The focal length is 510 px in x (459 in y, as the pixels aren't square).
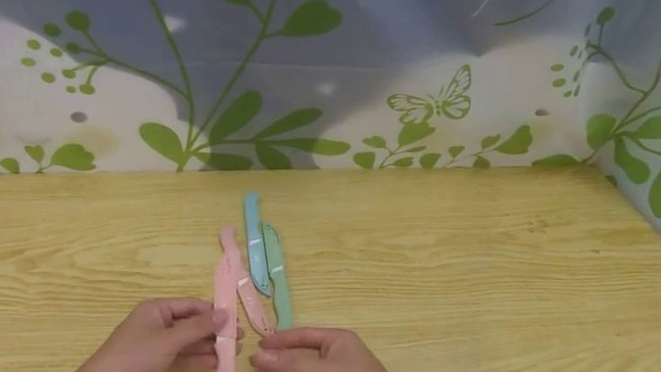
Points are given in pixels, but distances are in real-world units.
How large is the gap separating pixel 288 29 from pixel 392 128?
0.743 ft

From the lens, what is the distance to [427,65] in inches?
23.89

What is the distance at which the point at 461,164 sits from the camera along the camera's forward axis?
0.783 metres

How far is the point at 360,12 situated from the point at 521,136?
34.8 centimetres

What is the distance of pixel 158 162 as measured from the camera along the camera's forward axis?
0.676 meters

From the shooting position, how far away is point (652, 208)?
74.3cm

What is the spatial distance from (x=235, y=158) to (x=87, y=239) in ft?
0.726

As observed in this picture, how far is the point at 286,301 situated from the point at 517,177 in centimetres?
42.5

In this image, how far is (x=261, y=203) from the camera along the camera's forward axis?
0.688 metres

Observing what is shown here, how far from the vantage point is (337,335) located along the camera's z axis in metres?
0.463

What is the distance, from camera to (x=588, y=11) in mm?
584

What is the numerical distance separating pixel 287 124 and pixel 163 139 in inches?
6.35

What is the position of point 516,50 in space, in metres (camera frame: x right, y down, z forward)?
(0.222, -0.183, 0.636)

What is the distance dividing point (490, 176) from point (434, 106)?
0.653 feet

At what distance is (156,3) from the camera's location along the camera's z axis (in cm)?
48.4

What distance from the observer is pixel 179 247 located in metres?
0.607

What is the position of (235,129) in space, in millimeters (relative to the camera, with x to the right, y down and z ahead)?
(-122, -80, 644)

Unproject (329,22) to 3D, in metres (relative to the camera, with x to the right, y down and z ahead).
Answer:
(-0.001, -0.188, 0.522)
